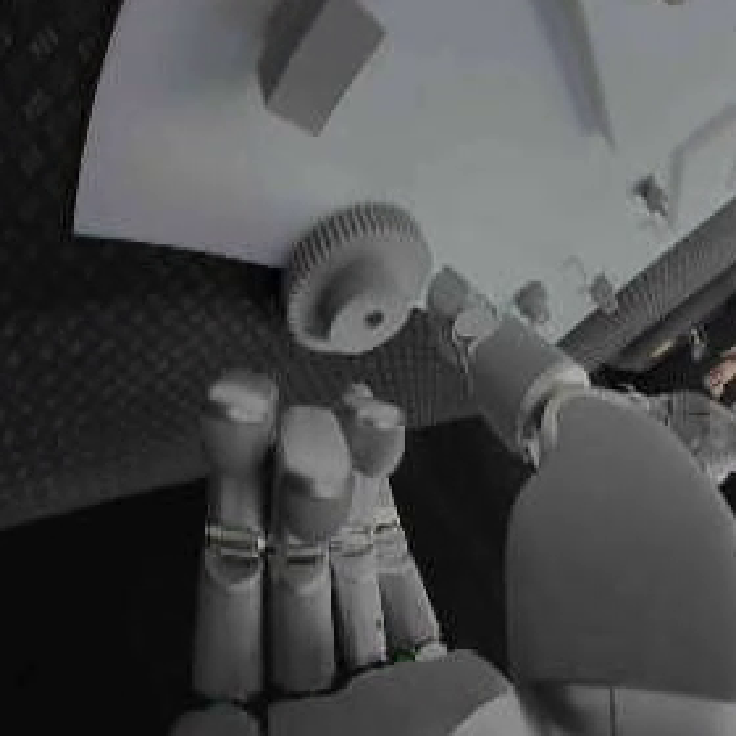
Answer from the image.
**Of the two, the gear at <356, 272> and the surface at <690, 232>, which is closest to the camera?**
The gear at <356, 272> is nearer the lens.

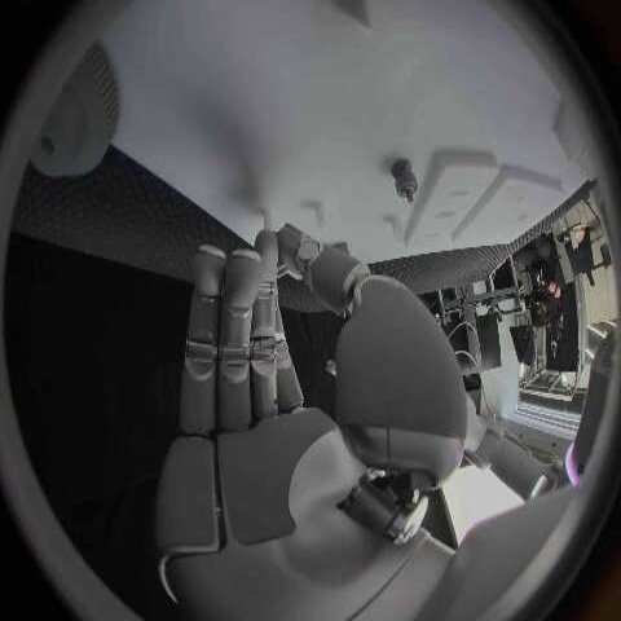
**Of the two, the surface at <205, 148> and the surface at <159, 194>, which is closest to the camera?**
The surface at <205, 148> is nearer the lens.

